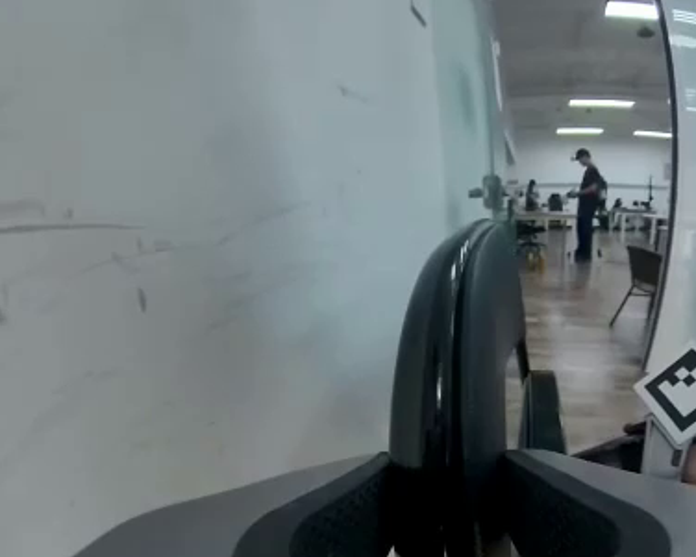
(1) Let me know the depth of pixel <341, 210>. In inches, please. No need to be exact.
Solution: It's 13 inches away.
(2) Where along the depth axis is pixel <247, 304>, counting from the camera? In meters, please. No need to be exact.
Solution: About 0.23 meters from the camera.
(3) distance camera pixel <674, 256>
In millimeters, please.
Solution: The depth is 777 millimeters.
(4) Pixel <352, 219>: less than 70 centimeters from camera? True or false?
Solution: true
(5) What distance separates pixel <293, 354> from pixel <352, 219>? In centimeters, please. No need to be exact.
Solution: The distance is about 17 centimeters.
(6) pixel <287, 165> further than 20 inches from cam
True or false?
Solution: false
